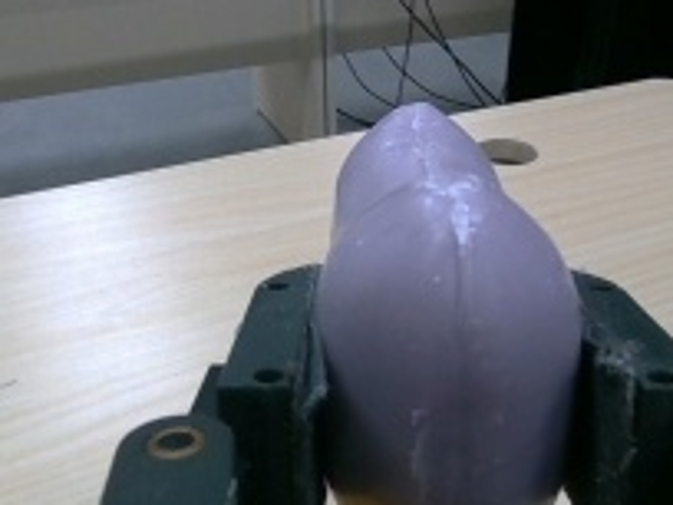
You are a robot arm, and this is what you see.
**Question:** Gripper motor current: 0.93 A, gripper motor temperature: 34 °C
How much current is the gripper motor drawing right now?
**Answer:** 0.93 A

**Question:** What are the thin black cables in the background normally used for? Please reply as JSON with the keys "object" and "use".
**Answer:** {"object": "cables", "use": "carrying power or signals between devices"}

**Question:** Let me know whether the spot at pixel 130,100 is farther from the camera than 1 meter.
**Answer:** yes

**Question:** Which one is farther, camera-wise: the spot at pixel 103,150 or the spot at pixel 559,222? Answer in a sentence.
**Answer:** Measured from the camera, the farther of the spot at pixel 103,150 and the spot at pixel 559,222 is the spot at pixel 103,150.

**Question:** How far off is the purple eggplant-shaped toy at 443,358 from whoever took this picture? Answer in a sentence.
**Answer:** Measured from the camera, the purple eggplant-shaped toy at 443,358 is 0.07 meters away.

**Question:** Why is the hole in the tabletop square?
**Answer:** It isn't square; it's rounded.

**Question:** how far away is the spot at pixel 143,150 from the camera in this shot
Answer in a sentence.
**Answer:** The depth of the spot at pixel 143,150 is 2.44 meters.

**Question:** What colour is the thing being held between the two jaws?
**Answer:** The thing between the jaws is a pale purple.

